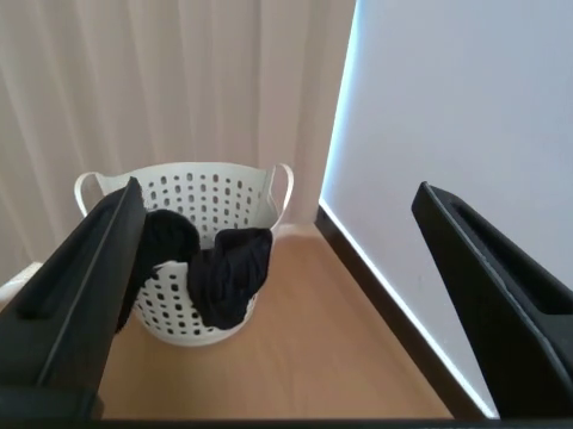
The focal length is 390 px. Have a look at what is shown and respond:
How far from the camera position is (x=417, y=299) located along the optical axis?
0.938 m

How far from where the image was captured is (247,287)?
0.711 metres

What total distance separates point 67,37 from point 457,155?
2.513ft

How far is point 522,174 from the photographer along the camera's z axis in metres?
0.640

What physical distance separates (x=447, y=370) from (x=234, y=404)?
46.6cm

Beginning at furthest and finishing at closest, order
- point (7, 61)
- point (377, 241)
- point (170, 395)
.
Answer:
point (377, 241), point (170, 395), point (7, 61)

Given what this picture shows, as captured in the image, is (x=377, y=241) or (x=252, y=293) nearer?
(x=252, y=293)

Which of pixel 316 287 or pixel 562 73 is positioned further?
pixel 316 287

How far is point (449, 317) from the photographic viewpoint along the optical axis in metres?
0.847

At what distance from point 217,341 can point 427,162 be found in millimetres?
622

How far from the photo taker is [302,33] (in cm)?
89.7

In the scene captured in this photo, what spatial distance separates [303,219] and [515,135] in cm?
71.8

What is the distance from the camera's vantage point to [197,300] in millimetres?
685

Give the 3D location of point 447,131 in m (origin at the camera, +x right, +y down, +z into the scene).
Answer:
(0.299, -0.156, 0.758)

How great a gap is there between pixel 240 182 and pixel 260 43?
336 mm

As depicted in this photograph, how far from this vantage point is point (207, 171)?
999 mm

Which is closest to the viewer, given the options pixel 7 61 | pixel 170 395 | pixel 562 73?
pixel 562 73

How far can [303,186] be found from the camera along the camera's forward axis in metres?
1.184

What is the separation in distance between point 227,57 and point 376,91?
35.1cm

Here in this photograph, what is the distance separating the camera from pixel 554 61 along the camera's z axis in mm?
563

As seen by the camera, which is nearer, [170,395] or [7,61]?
[7,61]

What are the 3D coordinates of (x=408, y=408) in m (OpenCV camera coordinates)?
(0.264, 0.422, 0.866)

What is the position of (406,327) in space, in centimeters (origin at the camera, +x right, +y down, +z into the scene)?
(29.1, 27.7, 97.9)
